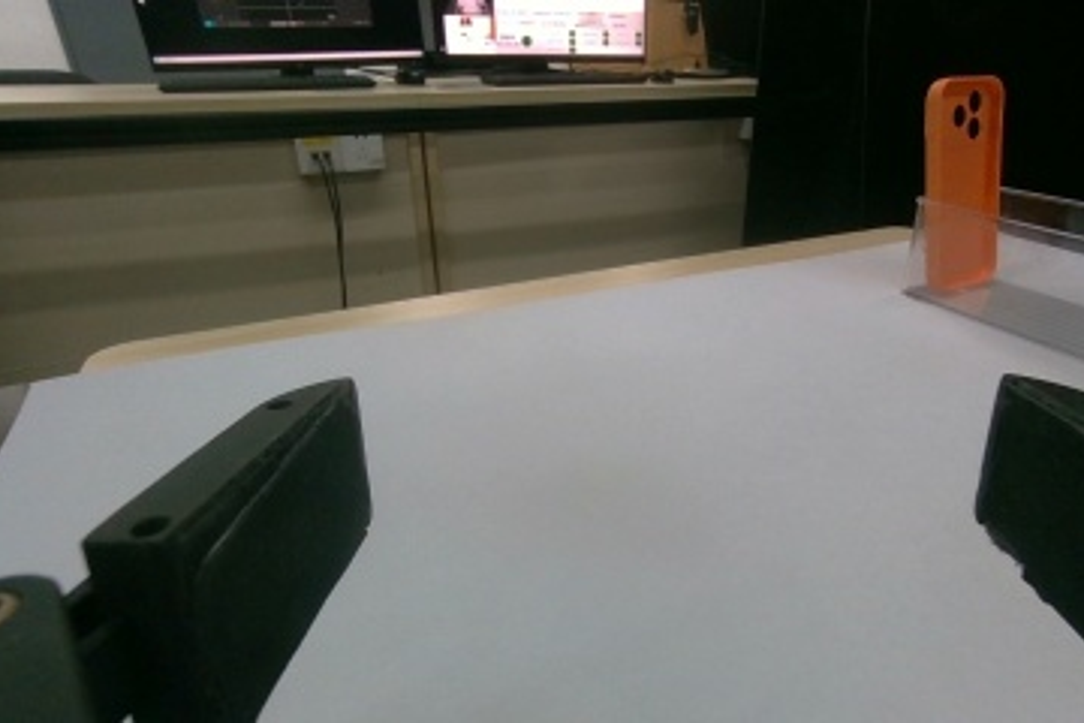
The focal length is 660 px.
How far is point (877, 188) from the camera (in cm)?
147.8
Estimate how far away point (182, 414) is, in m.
0.33
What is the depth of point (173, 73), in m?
1.48
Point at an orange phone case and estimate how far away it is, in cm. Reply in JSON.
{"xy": [965, 97], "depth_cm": 45.8}
